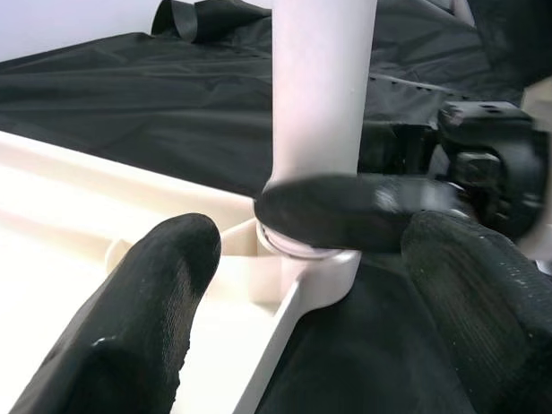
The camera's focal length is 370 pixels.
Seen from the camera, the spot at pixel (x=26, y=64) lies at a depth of 43.4 centimeters.
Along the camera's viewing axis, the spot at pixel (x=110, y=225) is 19.8 centimeters out.
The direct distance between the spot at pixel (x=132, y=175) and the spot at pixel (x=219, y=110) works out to 18.0 centimeters.
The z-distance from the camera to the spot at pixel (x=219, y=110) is 36.2 centimeters.
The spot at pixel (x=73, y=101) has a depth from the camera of 35.5 centimeters.
